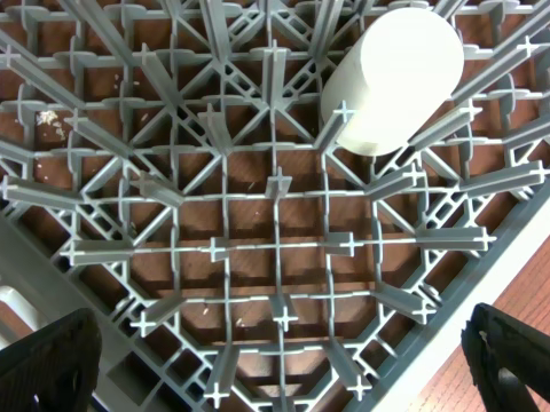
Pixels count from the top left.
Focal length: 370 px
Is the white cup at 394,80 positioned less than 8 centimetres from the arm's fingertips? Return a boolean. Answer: False
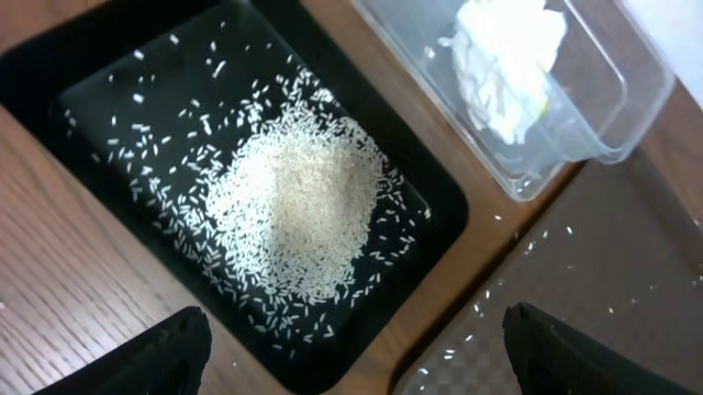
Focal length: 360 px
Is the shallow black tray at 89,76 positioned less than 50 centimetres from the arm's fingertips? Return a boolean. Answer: True
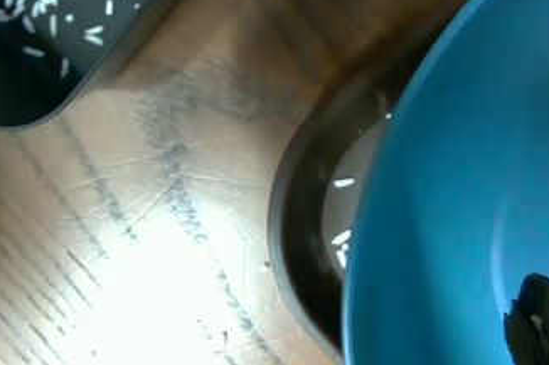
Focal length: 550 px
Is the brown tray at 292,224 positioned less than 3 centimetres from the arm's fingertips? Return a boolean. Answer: False
